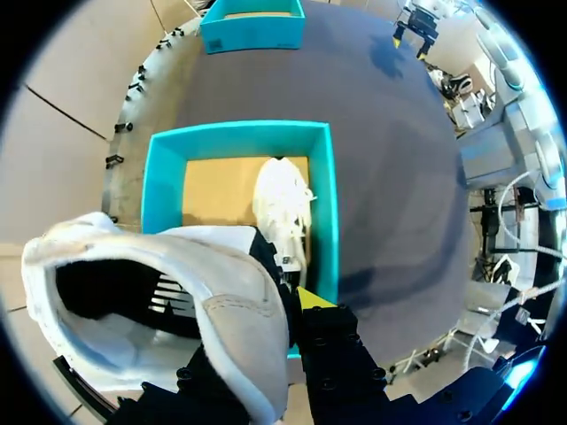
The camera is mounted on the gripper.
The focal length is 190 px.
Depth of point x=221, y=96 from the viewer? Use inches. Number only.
16
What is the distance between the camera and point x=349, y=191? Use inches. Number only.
16
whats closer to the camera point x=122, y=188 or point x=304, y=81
point x=304, y=81
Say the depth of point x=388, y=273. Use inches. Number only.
16
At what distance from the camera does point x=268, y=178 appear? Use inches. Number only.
13
